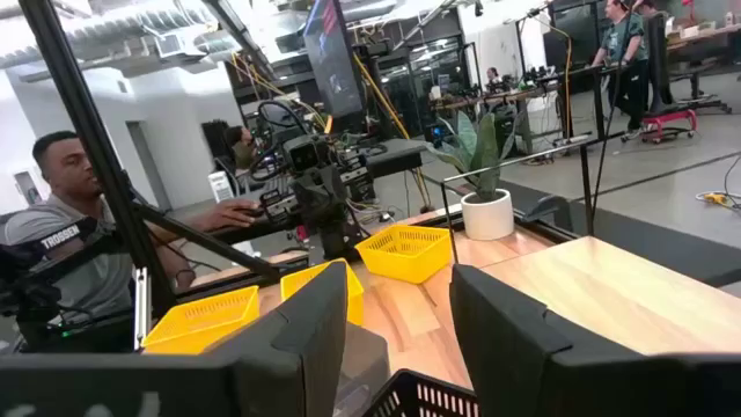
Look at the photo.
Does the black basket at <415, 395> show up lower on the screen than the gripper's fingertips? Yes.
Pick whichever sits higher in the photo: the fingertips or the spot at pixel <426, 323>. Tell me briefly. The fingertips are higher in the photo.
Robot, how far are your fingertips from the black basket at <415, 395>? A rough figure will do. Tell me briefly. 0.28 meters from the fingertips.
